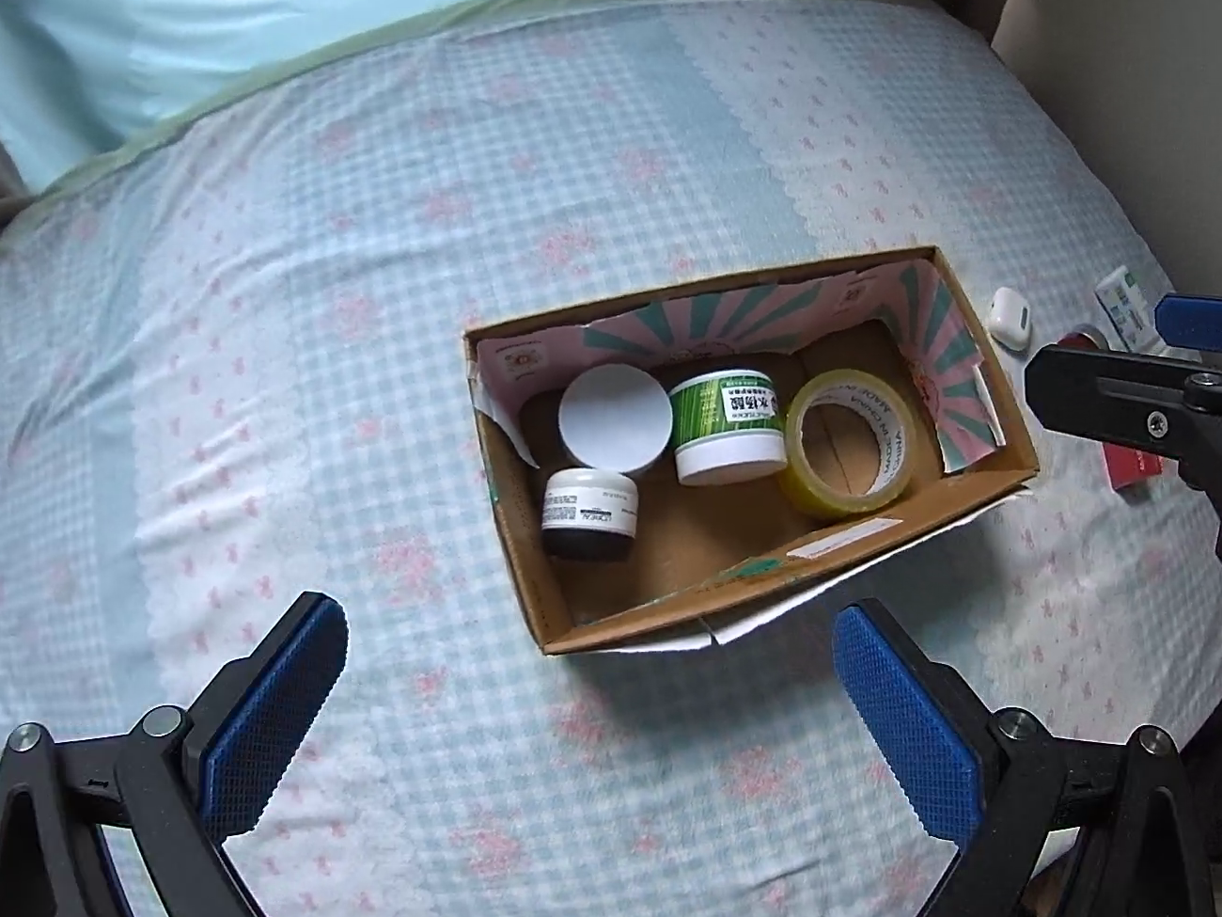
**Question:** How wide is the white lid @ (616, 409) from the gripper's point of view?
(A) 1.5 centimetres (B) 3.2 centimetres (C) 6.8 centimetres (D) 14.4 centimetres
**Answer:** (C) 6.8 centimetres

